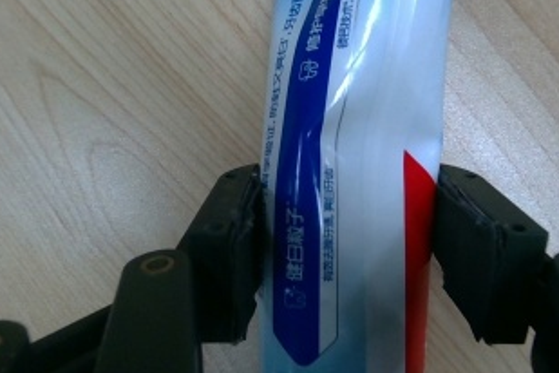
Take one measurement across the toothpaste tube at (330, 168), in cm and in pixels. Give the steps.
Actual span: about 3.5 cm
Edges: (261, 164), (432, 176)
Span in pixels = sqrt((432 - 261)^2 + (176 - 164)^2) = 171 px
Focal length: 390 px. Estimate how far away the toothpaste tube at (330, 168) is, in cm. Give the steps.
Depth = focal length * actual span / span in pixels = 390 * 3.5 / 171 = 8.0 cm
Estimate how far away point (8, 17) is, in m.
0.123
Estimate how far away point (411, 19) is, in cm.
8.1
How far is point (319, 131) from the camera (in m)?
0.081
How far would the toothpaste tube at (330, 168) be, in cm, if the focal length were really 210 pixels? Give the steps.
Depth = focal length * actual span / span in pixels = 210 * 3.5 / 171 = 4.3 cm
